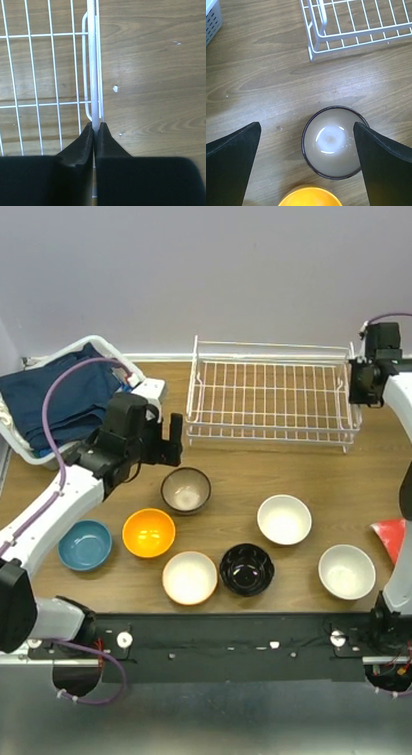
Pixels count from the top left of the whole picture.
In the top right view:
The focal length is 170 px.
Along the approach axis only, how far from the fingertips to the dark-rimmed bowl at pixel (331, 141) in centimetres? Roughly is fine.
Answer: approx. 7 centimetres
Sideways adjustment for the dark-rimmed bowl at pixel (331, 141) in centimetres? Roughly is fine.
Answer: right: 4 centimetres
